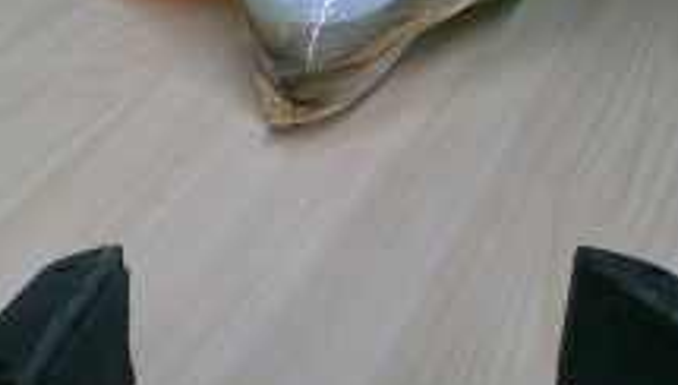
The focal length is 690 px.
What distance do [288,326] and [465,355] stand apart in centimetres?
4.6

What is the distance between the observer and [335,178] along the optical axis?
8.53 inches

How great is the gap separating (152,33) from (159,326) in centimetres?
13.2

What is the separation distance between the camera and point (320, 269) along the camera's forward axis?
0.192 m

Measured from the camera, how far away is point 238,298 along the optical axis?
0.184 metres

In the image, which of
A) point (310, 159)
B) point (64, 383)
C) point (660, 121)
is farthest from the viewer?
point (660, 121)

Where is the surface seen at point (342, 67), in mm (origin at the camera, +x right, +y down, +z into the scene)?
(1, -40, 230)

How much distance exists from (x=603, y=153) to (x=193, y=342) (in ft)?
0.480

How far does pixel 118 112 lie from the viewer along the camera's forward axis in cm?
23.2

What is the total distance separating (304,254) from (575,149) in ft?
0.326

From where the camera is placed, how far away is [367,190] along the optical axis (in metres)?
0.214

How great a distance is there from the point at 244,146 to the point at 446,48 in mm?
91

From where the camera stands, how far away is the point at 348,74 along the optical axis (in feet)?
0.761

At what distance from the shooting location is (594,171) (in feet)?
0.741

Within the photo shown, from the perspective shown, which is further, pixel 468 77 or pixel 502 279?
pixel 468 77

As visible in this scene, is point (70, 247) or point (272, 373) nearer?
point (272, 373)

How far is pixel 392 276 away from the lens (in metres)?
0.193

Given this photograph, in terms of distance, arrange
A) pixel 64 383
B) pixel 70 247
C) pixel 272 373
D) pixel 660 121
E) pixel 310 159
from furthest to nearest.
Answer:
1. pixel 660 121
2. pixel 310 159
3. pixel 70 247
4. pixel 272 373
5. pixel 64 383

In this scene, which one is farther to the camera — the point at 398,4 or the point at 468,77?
the point at 468,77

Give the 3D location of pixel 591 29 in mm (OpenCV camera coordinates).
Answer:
(98, -63, 280)

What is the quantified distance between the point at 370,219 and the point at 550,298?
0.055 meters

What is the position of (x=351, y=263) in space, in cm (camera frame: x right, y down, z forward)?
(0.3, 2.0, 19.5)

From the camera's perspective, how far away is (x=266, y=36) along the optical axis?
0.225 m
